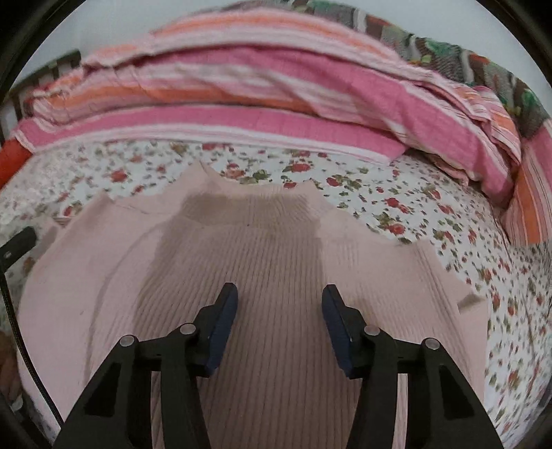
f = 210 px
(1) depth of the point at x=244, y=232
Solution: Close to 15.4 centimetres.
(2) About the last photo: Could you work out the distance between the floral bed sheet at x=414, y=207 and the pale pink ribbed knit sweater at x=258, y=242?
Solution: Looks like 20.2 centimetres.
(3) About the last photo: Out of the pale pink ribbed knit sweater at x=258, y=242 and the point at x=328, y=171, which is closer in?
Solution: I'd say the pale pink ribbed knit sweater at x=258, y=242.
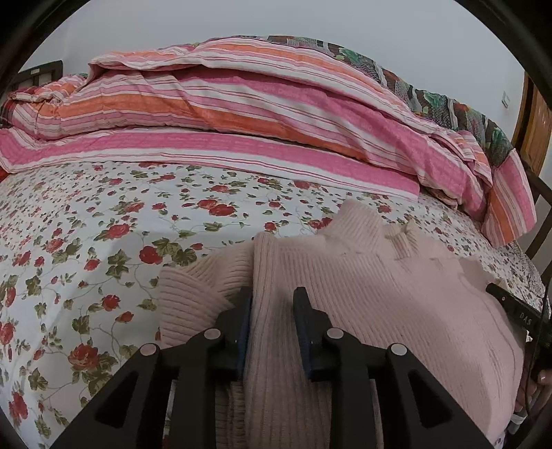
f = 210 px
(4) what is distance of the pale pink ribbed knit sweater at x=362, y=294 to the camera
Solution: Depth: 13.1 centimetres.
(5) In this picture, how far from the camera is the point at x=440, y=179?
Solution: Somewhere near 35.1 centimetres.
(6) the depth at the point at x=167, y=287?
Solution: 10.6 centimetres from the camera.
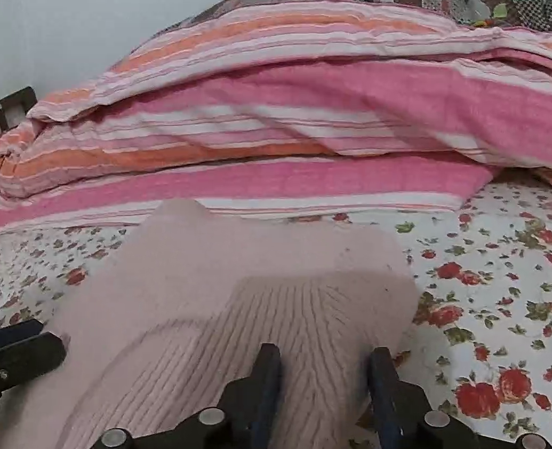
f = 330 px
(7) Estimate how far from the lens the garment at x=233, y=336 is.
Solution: That's 14.3 centimetres.
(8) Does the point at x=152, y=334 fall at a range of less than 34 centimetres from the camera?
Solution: yes
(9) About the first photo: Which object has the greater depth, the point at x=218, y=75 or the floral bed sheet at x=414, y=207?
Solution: I'd go with the point at x=218, y=75.
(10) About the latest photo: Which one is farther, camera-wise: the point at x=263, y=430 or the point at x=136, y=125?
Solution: That's the point at x=136, y=125.
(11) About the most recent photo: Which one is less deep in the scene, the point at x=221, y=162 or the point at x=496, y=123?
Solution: The point at x=496, y=123 is closer.
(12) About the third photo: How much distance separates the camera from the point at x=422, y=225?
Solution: Maybe 25.5 centimetres.
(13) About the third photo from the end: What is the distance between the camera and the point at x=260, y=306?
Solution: Estimated at 11.6 centimetres.
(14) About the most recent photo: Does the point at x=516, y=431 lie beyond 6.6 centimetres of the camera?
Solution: yes
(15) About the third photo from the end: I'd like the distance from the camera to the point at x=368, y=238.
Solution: Roughly 16.6 centimetres.
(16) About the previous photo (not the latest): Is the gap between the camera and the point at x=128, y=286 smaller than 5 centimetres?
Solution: no
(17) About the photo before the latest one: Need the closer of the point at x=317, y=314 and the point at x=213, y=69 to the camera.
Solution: That would be the point at x=317, y=314.
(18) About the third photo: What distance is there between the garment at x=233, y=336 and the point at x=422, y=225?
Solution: Somewhere around 18.8 centimetres.
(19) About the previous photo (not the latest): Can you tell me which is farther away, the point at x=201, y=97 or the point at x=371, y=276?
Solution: It's the point at x=201, y=97.
